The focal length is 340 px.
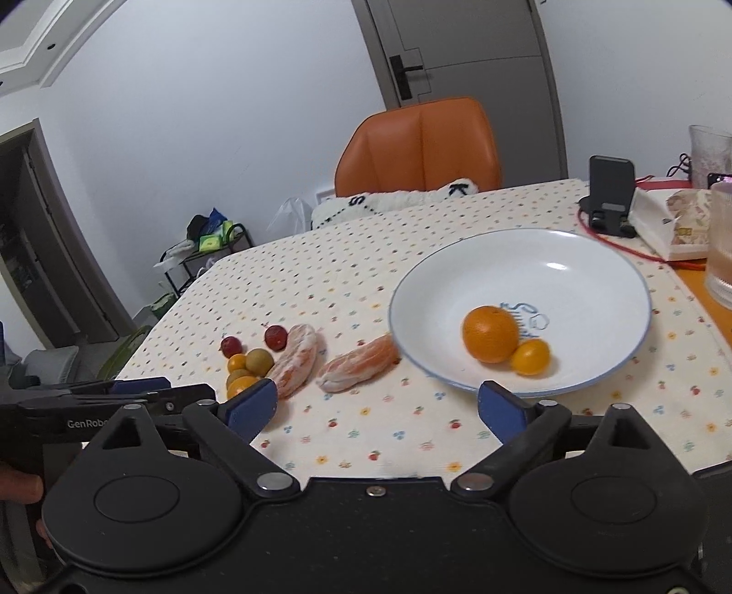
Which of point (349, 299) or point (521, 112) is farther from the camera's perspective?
point (521, 112)

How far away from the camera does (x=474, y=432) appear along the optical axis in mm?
197

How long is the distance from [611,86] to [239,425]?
1.388 meters

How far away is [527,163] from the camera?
61.06 inches

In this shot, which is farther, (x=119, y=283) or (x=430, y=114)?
(x=119, y=283)

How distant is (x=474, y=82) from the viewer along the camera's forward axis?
1.354 m

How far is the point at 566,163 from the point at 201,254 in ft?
6.949

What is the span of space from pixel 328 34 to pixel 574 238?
5.454 feet

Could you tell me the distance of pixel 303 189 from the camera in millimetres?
1780

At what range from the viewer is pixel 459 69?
52.35 inches

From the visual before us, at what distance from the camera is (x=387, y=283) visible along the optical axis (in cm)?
37.5

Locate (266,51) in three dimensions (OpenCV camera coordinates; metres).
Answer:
(-0.567, -1.283, 1.338)

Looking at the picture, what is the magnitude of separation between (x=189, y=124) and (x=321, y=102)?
0.810 meters

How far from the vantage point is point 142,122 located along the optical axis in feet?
5.064

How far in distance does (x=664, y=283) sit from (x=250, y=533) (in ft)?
1.139

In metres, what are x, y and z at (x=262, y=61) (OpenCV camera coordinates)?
(-0.587, -1.238, 1.371)

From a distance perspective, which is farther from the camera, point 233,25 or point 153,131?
point 153,131

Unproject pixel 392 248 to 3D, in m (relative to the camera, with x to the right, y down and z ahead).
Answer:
(0.021, -0.069, 0.445)

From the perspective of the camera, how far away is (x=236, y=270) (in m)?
0.559

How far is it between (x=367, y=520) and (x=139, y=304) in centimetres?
307.2

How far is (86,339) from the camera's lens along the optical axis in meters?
2.436

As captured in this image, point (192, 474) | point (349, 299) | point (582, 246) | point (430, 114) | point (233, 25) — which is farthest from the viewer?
point (233, 25)

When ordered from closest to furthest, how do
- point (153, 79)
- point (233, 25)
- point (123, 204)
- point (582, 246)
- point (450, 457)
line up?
point (450, 457), point (582, 246), point (233, 25), point (153, 79), point (123, 204)
